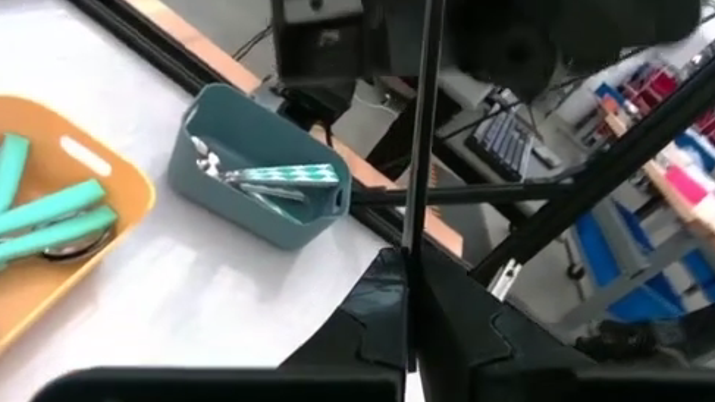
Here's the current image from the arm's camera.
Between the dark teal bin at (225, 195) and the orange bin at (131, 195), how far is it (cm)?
12.4 cm
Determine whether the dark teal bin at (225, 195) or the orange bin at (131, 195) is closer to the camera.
the orange bin
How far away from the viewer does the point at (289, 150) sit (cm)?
62.4 cm
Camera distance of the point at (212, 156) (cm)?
55.8 cm
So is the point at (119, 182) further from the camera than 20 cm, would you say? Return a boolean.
true
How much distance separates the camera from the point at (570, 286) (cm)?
335.7 cm
